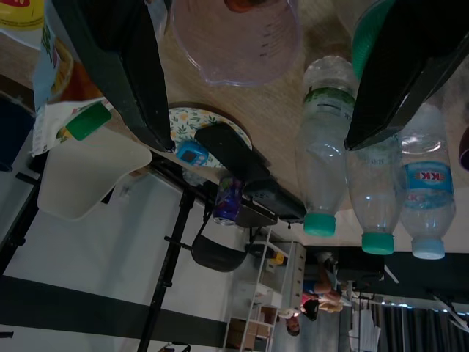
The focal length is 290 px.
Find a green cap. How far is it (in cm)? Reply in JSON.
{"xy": [319, 225], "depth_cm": 27.5}
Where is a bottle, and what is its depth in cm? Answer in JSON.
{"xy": [330, 81], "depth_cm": 32.7}
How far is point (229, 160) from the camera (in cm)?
58.8
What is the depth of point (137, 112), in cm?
7.9
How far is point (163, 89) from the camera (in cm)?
9.4
